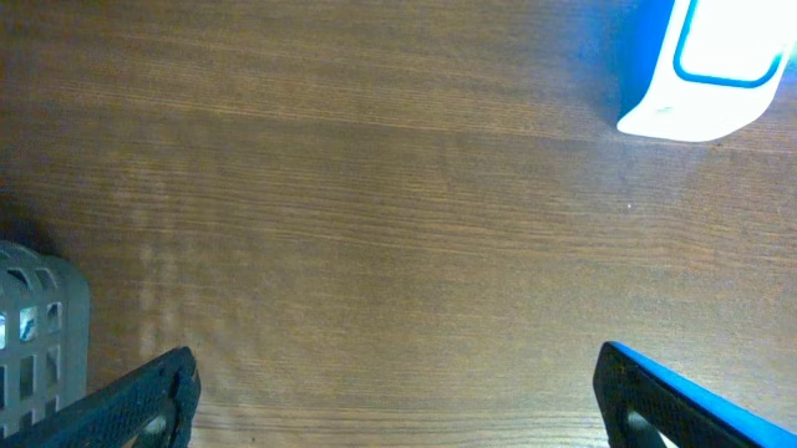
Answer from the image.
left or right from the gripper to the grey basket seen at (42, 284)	left
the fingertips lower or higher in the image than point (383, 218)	lower
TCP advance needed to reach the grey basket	6.7 inches
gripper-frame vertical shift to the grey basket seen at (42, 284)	down 3.7 inches
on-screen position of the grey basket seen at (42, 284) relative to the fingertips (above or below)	above
